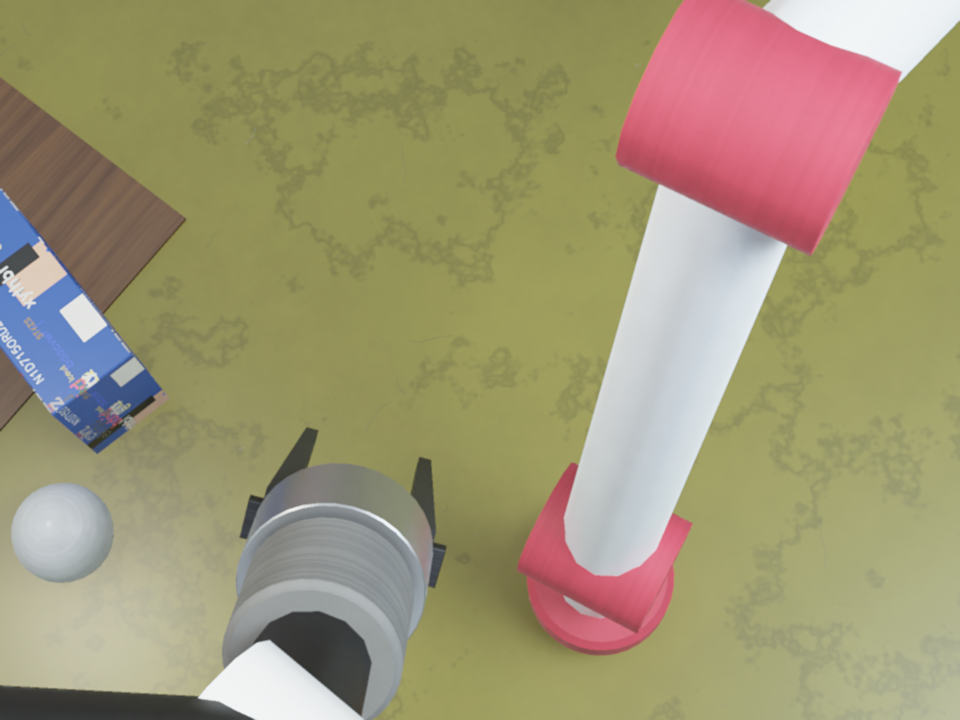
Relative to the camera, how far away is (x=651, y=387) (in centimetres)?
64.2

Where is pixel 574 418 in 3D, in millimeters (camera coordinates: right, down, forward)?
(56, 35, 990)

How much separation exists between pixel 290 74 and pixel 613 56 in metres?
0.204

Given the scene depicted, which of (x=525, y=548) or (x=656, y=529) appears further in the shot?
(x=525, y=548)

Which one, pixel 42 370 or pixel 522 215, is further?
pixel 522 215

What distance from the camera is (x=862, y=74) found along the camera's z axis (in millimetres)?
498

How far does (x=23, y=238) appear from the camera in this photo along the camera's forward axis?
0.934m

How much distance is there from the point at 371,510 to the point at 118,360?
265mm

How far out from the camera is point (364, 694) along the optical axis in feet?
2.087

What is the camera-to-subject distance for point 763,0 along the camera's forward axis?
1.061m

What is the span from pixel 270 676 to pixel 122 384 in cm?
38.6

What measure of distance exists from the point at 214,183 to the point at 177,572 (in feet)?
0.798

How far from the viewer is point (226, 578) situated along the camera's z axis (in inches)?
38.28

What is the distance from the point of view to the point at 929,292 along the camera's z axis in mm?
1002

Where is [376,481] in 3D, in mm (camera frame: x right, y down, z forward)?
(-45, 53, 728)

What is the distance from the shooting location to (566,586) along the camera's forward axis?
0.826 meters

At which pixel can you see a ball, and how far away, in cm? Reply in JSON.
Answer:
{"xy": [62, 532], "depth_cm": 92.8}

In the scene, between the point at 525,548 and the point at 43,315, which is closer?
the point at 525,548
